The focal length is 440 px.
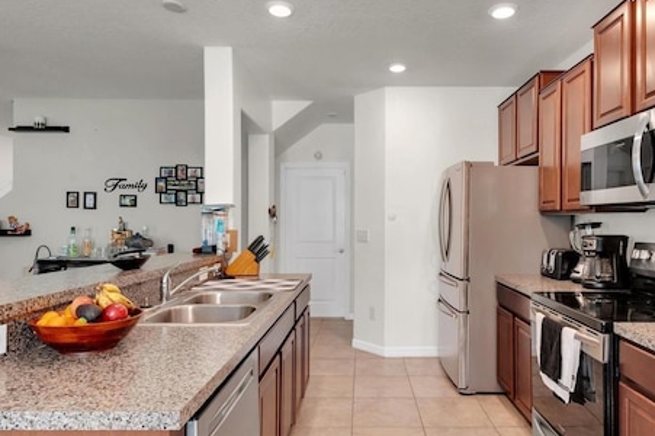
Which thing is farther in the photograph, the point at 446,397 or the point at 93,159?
the point at 93,159

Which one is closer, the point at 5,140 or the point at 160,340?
the point at 160,340

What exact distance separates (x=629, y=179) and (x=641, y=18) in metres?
0.73

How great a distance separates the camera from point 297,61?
11.7 ft

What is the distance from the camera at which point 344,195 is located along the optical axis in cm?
570

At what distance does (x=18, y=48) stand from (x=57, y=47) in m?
0.32

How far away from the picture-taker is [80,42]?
134 inches

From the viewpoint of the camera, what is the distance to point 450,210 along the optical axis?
11.0ft

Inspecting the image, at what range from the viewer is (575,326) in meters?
1.81

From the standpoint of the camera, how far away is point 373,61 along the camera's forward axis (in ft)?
11.4

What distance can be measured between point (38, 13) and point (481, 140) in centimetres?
347

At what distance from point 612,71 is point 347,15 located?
5.04 feet

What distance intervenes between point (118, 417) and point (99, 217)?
15.4 feet

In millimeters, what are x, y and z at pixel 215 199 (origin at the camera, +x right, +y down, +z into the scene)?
(-820, -137, 3394)

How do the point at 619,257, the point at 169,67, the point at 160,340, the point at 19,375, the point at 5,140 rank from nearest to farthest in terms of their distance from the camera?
the point at 19,375
the point at 160,340
the point at 619,257
the point at 169,67
the point at 5,140

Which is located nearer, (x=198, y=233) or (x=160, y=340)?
(x=160, y=340)

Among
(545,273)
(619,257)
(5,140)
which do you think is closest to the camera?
(619,257)

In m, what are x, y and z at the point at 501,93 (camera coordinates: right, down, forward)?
(1.66, -1.18, 4.02)

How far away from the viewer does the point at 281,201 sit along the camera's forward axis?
5.78 metres

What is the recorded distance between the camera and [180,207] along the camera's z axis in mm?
5111

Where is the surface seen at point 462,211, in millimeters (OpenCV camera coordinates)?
(1005, -49, 3153)

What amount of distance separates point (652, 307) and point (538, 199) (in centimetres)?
136

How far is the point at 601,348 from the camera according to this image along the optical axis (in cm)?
162
